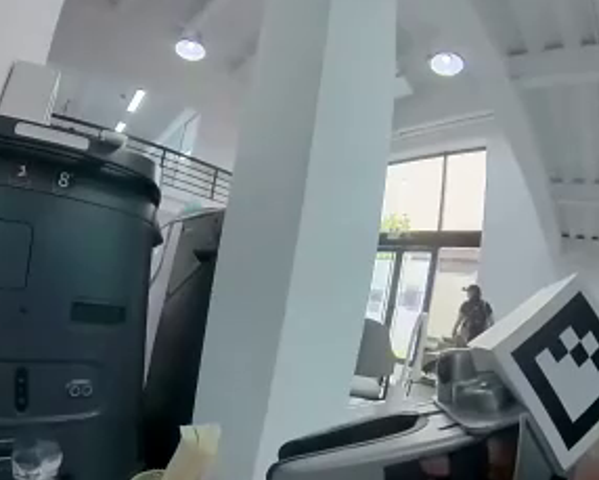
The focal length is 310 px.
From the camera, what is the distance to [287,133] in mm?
556

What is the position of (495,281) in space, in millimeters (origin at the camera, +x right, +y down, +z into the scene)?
(3010, 500, 4595)

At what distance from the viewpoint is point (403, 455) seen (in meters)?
0.125

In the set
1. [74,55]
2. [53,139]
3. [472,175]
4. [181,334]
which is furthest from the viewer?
[472,175]

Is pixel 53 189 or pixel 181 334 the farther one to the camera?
pixel 181 334

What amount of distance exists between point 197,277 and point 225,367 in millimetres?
442

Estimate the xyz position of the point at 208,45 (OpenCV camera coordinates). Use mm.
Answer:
(-1359, -3269, 4974)

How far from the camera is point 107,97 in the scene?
4.972 metres

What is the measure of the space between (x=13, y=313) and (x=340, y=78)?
702mm

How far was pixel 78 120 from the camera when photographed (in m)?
4.712

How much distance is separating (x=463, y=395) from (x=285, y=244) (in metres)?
0.365

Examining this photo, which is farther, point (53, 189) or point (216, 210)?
point (216, 210)

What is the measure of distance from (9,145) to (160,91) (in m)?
5.935

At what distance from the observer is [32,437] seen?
38.8 centimetres

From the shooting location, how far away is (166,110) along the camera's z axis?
559.9 cm

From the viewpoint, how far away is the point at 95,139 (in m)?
0.503

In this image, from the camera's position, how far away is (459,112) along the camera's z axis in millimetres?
4977

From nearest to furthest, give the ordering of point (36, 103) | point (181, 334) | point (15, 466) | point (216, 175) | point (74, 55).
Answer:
1. point (15, 466)
2. point (181, 334)
3. point (36, 103)
4. point (74, 55)
5. point (216, 175)

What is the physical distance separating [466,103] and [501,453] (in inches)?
230.74

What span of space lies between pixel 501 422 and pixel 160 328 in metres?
1.050

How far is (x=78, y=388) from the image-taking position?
18.77 inches

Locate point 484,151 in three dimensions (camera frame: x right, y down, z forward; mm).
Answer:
(3142, -1608, 5318)

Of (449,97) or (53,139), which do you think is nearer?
(53,139)
